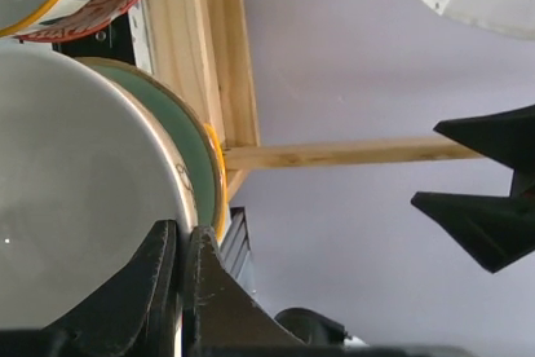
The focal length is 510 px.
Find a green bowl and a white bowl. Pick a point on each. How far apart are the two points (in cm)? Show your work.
Green bowl: pixel (176, 117), depth ~ 22.1 cm
White bowl: pixel (10, 180), depth ~ 17.6 cm
Offset in the image plane ~ 6.0 cm
Depth offset = 22.1 - 17.6 = 4.5 cm
Distance = sqrt(offset in the image plane**2 + depth offset**2) = sqrt(6.0**2 + 4.5**2) = 7.5 cm
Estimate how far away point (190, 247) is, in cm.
12.1
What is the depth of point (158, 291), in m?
0.09
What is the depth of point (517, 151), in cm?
43.1
